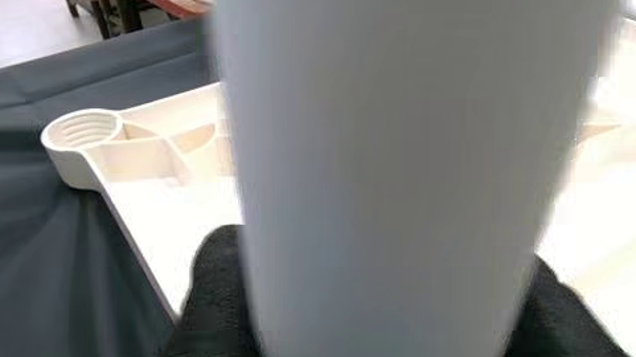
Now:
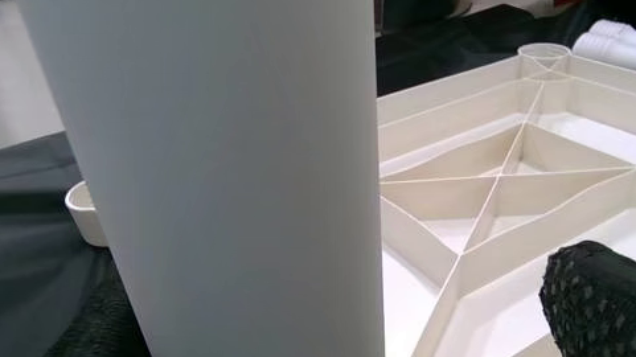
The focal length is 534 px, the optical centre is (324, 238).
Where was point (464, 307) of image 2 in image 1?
hidden
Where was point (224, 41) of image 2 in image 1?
out of view
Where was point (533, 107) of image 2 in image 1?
hidden
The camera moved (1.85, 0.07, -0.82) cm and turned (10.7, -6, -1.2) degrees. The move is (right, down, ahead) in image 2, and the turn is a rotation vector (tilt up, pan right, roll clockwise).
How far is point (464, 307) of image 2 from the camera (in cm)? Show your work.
Same point in image 1: hidden, so can't triangulate
Depth ≈ 26.6 cm
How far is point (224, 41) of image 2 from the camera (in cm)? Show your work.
Same point in image 1: out of view, so can't triangulate
Depth ≈ 4.7 cm
